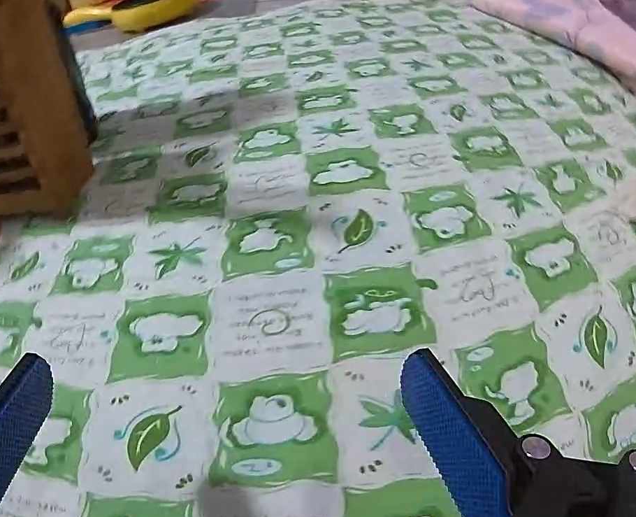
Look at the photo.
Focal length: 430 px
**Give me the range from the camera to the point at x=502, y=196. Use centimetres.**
22.6 cm.

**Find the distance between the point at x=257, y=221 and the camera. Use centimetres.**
22.3 cm.

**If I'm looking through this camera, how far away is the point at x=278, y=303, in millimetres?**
185 mm.

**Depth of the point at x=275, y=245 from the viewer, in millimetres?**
210 mm.

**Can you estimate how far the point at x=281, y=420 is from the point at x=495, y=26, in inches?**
19.5 in.

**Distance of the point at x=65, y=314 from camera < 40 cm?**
Yes.

